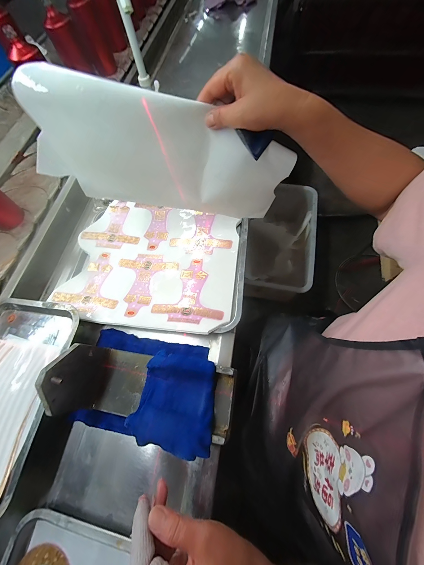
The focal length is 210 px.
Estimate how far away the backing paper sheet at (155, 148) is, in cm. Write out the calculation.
Edges: (12, 90), (296, 162)
Physical size ≈ 45.0 cm
Size in the image = √((296 − 12)² + (162 − 90)²) = 293 px
Distance from the camera = focal length × physical size / size in the image = 210 × 45.0 / 293 = 32.3 cm
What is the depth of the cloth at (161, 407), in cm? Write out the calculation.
Edges: (73, 413), (209, 456)
Physical size ≈ 23.7 cm
Size in the image = √((209 − 73)² + (456 − 413)²) = 143 px
Distance from the camera = focal length × physical size / size in the image = 210 × 23.7 / 143 = 34.8 cm
